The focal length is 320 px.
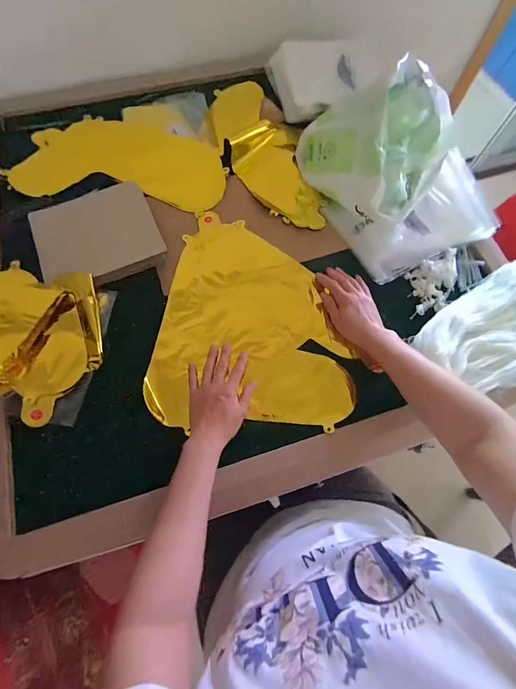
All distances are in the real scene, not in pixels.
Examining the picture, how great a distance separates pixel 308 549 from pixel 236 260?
1.492 ft

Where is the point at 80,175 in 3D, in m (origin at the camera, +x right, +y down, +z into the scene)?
(-0.366, -0.347, 0.667)

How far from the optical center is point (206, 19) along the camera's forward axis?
0.631 meters

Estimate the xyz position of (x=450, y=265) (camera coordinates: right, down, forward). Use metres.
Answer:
(0.347, -0.143, 0.583)

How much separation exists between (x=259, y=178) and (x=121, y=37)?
0.355m

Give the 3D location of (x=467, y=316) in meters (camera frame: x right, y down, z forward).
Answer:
(0.339, -0.045, 0.525)

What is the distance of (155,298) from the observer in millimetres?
592

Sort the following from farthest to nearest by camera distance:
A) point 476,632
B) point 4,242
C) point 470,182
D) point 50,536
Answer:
point 470,182 → point 4,242 → point 50,536 → point 476,632

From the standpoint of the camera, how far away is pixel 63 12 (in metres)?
0.554

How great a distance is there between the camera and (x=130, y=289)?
0.576 m

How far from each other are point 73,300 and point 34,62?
1.381 feet

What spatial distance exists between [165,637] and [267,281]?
49.0cm

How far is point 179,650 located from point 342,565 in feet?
0.578

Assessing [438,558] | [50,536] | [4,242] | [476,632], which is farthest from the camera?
[4,242]

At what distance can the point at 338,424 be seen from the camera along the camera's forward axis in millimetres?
496

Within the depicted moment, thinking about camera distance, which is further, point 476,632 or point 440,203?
point 440,203

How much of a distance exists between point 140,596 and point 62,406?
0.296 metres

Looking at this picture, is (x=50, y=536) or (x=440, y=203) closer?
(x=50, y=536)

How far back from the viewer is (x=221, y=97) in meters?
0.740

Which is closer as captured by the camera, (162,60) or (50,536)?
(50,536)

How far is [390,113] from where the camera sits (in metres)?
0.635

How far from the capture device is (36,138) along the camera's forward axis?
2.314 feet

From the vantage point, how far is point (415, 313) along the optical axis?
1.866 feet
